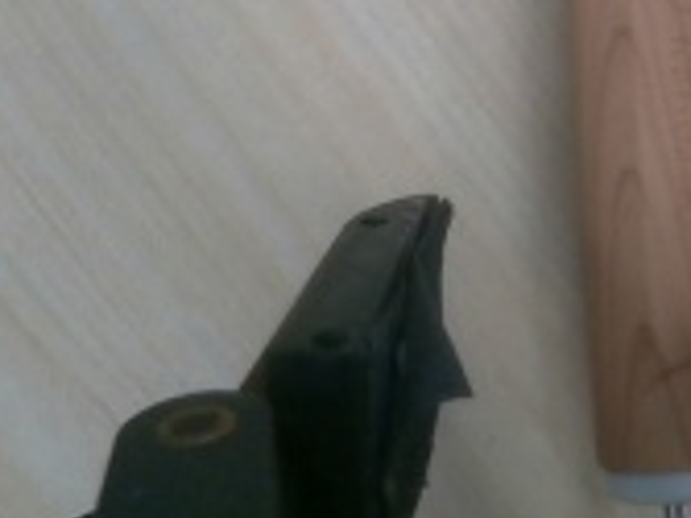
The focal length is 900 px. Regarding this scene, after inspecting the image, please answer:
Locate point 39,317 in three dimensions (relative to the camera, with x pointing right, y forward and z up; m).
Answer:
(-0.045, 0.154, -0.009)

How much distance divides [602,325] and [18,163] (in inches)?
3.63

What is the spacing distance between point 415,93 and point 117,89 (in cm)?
4.5

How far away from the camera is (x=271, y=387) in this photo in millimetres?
75

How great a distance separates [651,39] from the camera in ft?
0.385

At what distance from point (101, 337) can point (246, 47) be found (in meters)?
0.050

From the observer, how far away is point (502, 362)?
0.143 metres

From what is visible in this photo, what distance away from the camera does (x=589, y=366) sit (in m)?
0.141

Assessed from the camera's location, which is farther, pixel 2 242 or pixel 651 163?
pixel 2 242

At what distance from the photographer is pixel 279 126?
145mm

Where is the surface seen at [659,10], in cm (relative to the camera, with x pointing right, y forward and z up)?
(4.3, 11.7, 3.4)

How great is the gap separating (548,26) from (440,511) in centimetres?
7.9

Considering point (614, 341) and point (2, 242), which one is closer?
point (614, 341)

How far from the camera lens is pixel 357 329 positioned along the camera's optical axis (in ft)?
0.251

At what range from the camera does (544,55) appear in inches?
5.40

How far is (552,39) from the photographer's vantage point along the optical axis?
5.38 inches

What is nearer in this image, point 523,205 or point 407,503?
point 407,503

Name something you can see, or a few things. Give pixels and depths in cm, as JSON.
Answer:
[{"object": "handle", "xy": [643, 122], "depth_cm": 11.8}]
